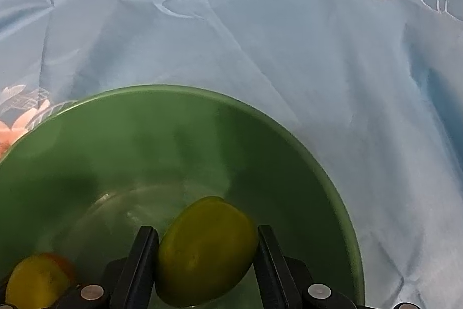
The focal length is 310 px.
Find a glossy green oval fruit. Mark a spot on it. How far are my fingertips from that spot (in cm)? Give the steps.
Where the fingertips would meet: pixel (210, 240), depth ≈ 12.9 cm
Glossy green oval fruit: pixel (207, 250), depth ≈ 9.7 cm
Ahead = object depth − fingertip depth = 9.7 − 12.9 = -3.2 cm
Right of the fingertips ≈ -0.1 cm
Down from the fingertips ≈ -0.5 cm
Straight-line distance = √(ahead² + right² + down²) = √((-3.2)² + (-0.1)² + (-0.5)²) = 3.2 cm
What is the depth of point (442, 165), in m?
0.170
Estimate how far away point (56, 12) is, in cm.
39.1
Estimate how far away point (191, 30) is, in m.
0.313
